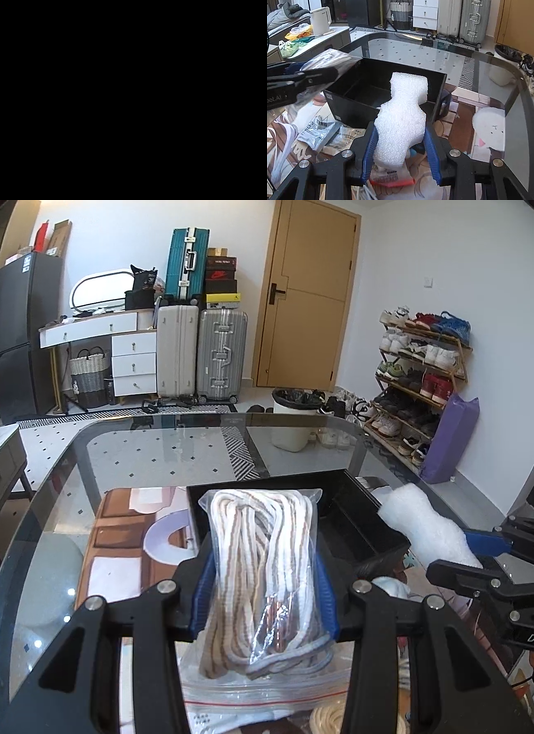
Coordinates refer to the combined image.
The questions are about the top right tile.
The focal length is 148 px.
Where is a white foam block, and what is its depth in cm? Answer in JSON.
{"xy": [405, 115], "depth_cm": 11.6}
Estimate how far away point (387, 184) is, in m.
0.160
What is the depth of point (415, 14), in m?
1.817
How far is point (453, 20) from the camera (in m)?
1.619
